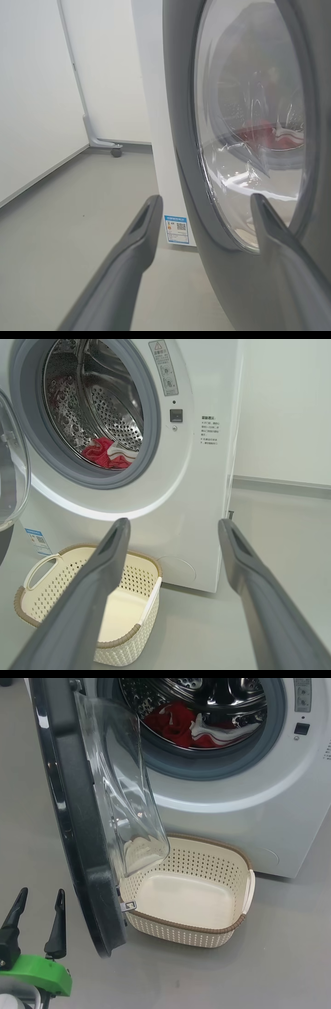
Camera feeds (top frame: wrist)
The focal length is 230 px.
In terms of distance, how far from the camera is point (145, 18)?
39.5 cm

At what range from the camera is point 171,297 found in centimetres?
50.2

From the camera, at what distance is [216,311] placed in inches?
18.28

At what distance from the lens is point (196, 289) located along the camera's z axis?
0.513 m

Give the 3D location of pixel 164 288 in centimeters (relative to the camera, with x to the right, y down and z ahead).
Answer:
(-0.2, 28.9, 51.9)

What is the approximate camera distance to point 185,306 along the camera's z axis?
48.2 cm

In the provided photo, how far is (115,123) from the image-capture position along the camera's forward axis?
120.5 cm

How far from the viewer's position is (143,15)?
39.4cm

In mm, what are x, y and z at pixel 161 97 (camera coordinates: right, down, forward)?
(-6, -124, 426)

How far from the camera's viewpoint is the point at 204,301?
0.491 m

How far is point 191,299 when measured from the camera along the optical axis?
49.3 centimetres
